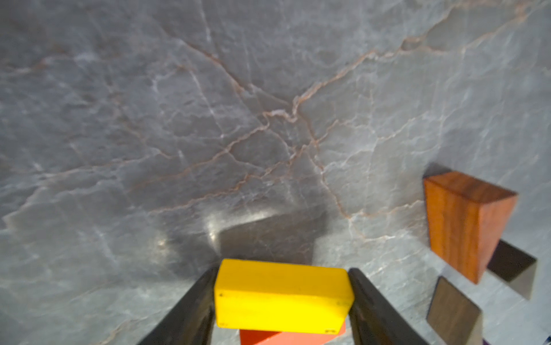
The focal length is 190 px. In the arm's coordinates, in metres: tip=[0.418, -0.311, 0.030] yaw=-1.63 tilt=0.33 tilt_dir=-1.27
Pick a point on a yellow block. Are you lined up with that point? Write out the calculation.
Yellow block: pixel (268, 296)
Where the gripper would land: (278, 279)
Gap right in the picture ≈ -0.008 m
Gap up in the picture ≈ 0.007 m (measured parallel to the ground, though from here the point appears below the landing spot)
Picture right, in the arm's axes = (cos(yaw), sin(yaw)) = (cos(-1.63), sin(-1.63)) = (-0.059, -0.998)
Picture up, in the arm's axes = (-sin(yaw), cos(yaw)) = (0.998, -0.059)
Move = gap right × picture right + gap up × picture up = -0.008 × (-0.059, -0.998) + 0.007 × (0.998, -0.059) = (0.007, 0.008) m
Target = tip + move = (0.418, -0.311) + (0.007, 0.008) = (0.425, -0.303) m
Length of the move = √(0.007² + 0.008²) = 0.011 m
Lined up (within 0.02 m)? 0.011 < 0.02, so yes
